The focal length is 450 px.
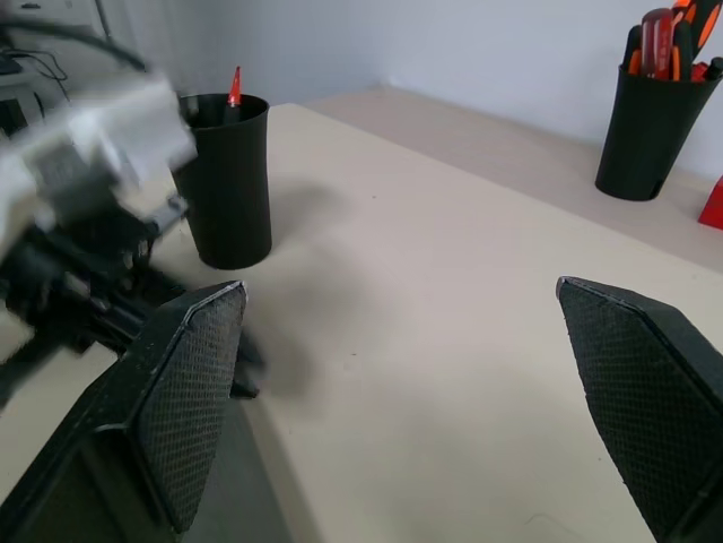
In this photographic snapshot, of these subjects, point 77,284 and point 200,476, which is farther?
point 77,284

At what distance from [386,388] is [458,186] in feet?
0.935

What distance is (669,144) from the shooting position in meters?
0.422

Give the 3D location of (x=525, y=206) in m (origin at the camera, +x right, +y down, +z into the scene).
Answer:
(0.162, -0.062, 0.428)

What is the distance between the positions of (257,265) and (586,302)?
0.976 feet

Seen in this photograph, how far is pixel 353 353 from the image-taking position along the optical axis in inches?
10.71

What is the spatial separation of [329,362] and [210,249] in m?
0.147

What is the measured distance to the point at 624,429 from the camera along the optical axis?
76mm

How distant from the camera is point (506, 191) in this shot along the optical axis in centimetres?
45.8

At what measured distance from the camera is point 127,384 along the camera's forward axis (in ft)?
0.198

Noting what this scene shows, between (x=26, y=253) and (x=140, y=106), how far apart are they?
0.223ft

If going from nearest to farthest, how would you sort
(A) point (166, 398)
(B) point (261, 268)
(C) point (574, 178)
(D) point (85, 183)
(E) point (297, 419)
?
(A) point (166, 398)
(D) point (85, 183)
(E) point (297, 419)
(B) point (261, 268)
(C) point (574, 178)

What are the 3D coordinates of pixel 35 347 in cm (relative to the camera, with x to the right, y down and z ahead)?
(-12.4, 2.9, 17.0)

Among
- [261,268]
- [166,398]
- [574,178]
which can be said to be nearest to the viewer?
[166,398]

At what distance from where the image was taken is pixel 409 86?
2.538 ft

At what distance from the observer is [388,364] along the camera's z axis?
0.864 ft

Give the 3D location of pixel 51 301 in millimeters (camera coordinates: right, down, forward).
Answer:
(-116, 11, 168)

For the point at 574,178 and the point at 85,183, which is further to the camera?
the point at 574,178

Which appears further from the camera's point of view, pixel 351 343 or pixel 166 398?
pixel 351 343

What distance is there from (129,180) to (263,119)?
0.157 meters

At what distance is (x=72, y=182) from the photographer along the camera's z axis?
0.529ft

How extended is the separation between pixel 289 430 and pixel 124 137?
0.510 feet

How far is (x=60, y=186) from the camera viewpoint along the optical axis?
6.25 inches
